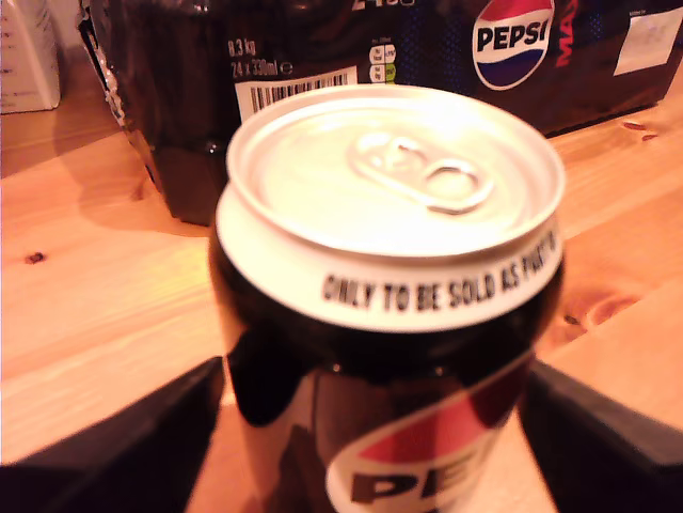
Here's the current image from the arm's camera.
Operator: Relative to the camera, is the spot at pixel <583, 332> farther off than the spot at pixel <45, 472>? (yes/no)
Robot: yes
Operator: distance the spot at pixel <45, 472> and the spot at pixel <569, 393>
Robot: approximately 9.6 centimetres
Operator: Relative to the camera, is the spot at pixel <203, 76> nearer than the spot at pixel <633, 62>? (yes/no)
Robot: yes
Operator: Tell me which of the spot at pixel <667, 307> and the spot at pixel <569, 393> is more distant from the lens.
Robot: the spot at pixel <667, 307>
Operator: distance from camera to the spot at pixel <90, 483>?
Robot: approximately 7.9 centimetres
